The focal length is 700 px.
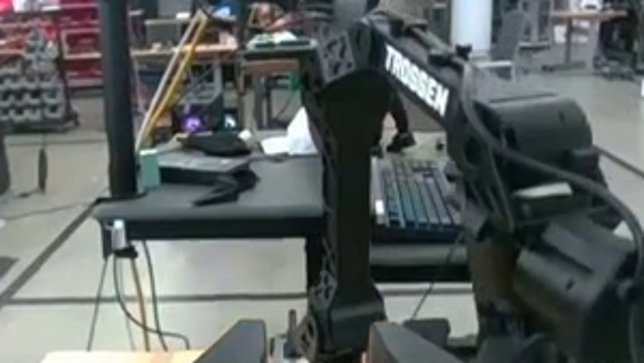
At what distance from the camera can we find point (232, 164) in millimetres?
1231

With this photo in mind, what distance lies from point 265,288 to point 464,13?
121.15 inches

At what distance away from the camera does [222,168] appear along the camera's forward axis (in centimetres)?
121.0

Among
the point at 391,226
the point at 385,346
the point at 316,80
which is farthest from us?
the point at 391,226

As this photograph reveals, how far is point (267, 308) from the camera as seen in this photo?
9.458ft

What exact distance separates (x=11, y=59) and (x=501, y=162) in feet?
16.699

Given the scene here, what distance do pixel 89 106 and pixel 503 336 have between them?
17.724 feet

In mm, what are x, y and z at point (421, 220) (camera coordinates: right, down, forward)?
(158, 64, 1145)

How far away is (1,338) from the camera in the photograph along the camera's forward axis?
2.735m

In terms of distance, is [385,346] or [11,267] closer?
[385,346]

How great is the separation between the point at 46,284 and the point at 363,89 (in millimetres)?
2952

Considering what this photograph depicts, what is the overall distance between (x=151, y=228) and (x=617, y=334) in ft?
2.675

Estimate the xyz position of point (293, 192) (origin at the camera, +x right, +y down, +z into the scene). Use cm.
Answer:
(-5.1, 1.9, 116.1)

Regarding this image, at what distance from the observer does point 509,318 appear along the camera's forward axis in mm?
483

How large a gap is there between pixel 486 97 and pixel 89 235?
3.730m

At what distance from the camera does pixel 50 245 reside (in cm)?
370.8

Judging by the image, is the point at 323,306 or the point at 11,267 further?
the point at 11,267

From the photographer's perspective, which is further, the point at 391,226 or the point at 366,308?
the point at 391,226

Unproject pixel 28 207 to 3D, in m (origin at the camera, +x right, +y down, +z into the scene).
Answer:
(-1.906, 0.166, 4.354)

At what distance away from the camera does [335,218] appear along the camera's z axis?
0.701 meters

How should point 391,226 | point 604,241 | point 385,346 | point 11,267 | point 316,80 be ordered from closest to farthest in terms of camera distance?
point 385,346, point 604,241, point 316,80, point 391,226, point 11,267

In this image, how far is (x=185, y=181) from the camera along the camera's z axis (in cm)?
121.0

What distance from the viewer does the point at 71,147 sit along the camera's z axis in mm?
5303
